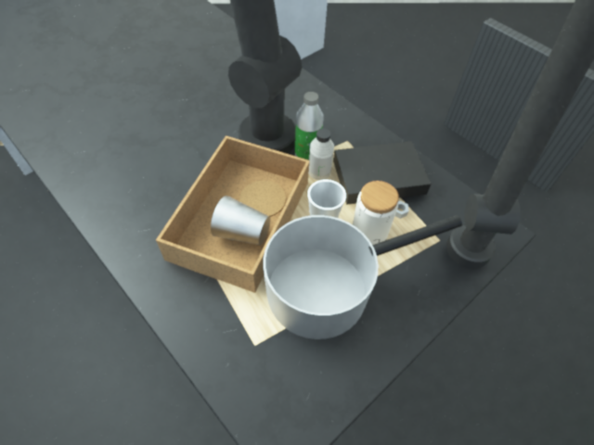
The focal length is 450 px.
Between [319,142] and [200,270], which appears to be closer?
[200,270]

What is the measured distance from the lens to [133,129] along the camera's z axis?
1125 mm

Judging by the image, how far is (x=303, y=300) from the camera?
2.842ft

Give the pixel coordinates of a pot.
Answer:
(328, 272)

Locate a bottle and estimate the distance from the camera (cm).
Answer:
[307,124], 97.0 cm

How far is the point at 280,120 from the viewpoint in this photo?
3.387 feet

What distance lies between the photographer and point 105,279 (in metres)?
1.910

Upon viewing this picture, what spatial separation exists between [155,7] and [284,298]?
1095 millimetres

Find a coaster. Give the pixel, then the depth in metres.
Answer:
(264,197), 1.005 metres

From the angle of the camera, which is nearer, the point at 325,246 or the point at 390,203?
the point at 390,203

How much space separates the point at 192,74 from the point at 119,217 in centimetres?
49.9

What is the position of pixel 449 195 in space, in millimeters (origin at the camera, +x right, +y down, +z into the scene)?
(348, -62, 1032)

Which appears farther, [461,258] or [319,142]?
[319,142]

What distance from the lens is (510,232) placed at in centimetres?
82.6

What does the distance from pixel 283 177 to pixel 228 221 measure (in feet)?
0.719

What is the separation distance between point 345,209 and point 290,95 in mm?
401

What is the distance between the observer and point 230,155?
1055 millimetres

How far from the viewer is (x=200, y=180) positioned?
94.4 centimetres

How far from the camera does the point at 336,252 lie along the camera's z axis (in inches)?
36.42

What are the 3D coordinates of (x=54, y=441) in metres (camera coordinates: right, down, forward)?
(-0.832, 0.752, 1.550)
